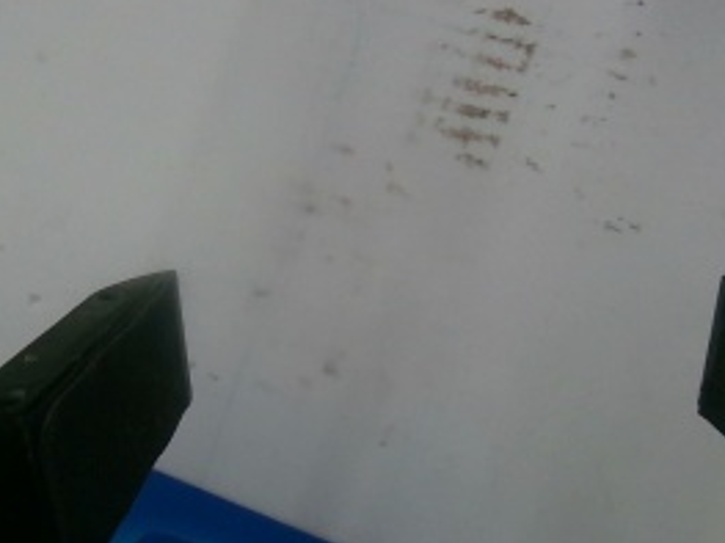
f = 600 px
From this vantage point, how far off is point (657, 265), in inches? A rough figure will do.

10 inches

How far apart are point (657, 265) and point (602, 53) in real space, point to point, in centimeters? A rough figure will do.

10 centimeters

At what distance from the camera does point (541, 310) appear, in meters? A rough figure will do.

0.27 meters

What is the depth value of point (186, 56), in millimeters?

286 millimeters

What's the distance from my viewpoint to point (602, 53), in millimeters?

258 millimeters

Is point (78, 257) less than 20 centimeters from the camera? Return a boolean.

false

